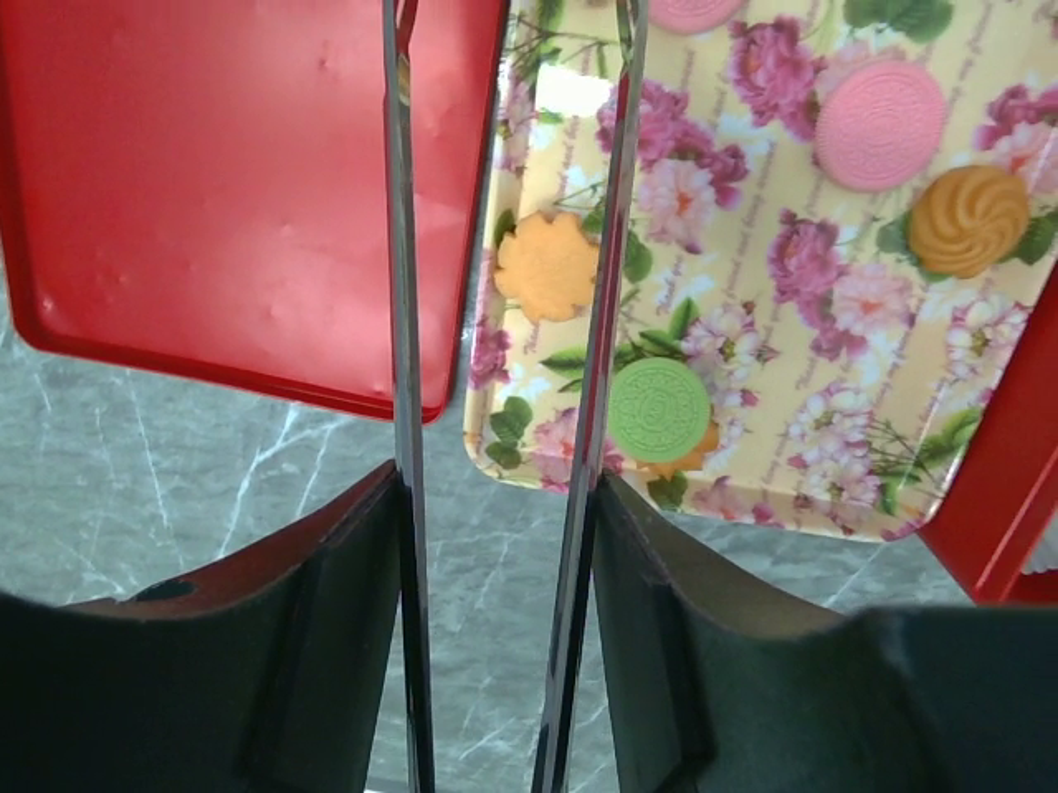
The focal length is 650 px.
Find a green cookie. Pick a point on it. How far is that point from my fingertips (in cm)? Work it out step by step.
Where the fingertips would meet: pixel (501, 477), depth ≈ 14.9 cm
Green cookie: pixel (658, 400), depth ≈ 27.0 cm
Forward = object depth - fingertip depth = 27.0 - 14.9 = 12.1 cm
Right of the fingertips ≈ 6.1 cm
Down from the fingertips ≈ -1.8 cm
Straight-line distance = √(forward² + right² + down²) = √(12.1² + 6.1² + (-1.8)²) = 13.7 cm
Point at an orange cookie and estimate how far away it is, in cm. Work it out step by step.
Location: (546, 260)
Edges: (546, 217), (546, 319)
Span in the image = 319 - 217 = 102 px
Physical span ≈ 4.0 cm
Distance from the camera = focal length · physical span / span in the image = 650 · 4.0 / 102 = 25.5 cm
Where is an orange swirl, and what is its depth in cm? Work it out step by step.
Location: (971, 215)
Edges: (940, 176), (996, 260)
Span in the image = √((996 - 940)² + (260 - 176)²) = 101 px
Physical span ≈ 3.9 cm
Distance from the camera = focal length · physical span / span in the image = 650 · 3.9 / 101 = 25.1 cm
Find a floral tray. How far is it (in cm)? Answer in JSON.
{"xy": [850, 367], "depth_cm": 27.5}
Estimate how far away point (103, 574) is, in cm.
35.6
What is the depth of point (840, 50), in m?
0.228
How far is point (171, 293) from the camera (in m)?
0.287
